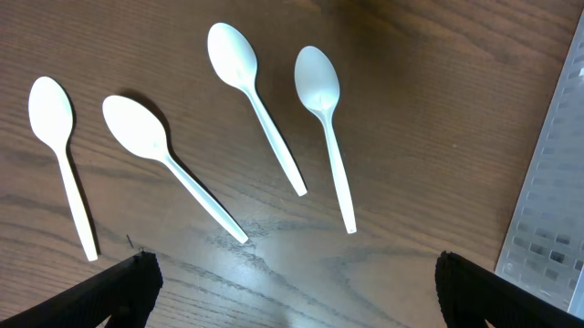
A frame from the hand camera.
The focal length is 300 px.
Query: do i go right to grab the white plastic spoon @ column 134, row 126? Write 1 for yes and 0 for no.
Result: 0
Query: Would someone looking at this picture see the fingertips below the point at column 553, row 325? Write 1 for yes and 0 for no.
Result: 0.
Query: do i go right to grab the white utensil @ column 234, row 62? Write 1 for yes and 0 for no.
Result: 0
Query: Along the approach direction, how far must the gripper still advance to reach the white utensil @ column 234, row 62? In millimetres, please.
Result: Roughly 198 millimetres.
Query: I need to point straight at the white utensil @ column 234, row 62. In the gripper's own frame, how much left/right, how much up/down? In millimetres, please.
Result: Shift 52 millimetres left and 39 millimetres up.
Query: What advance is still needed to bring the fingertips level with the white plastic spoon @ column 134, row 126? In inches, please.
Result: The white plastic spoon @ column 134, row 126 is 6.8 inches ahead.
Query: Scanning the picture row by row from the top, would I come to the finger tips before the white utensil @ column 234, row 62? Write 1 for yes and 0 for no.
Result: 0.
